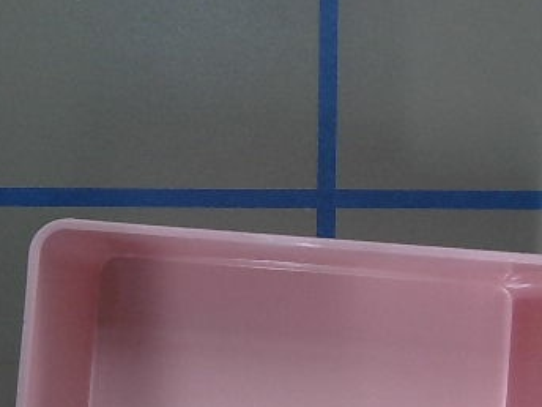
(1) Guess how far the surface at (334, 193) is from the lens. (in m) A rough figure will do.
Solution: 0.40 metres
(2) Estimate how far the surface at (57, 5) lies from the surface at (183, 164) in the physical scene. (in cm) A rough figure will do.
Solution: 11 centimetres
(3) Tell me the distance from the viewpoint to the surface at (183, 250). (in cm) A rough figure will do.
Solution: 35 centimetres
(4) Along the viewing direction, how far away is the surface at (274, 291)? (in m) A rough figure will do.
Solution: 0.39 metres
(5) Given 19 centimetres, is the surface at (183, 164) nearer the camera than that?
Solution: No
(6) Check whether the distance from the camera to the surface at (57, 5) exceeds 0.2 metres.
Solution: Yes
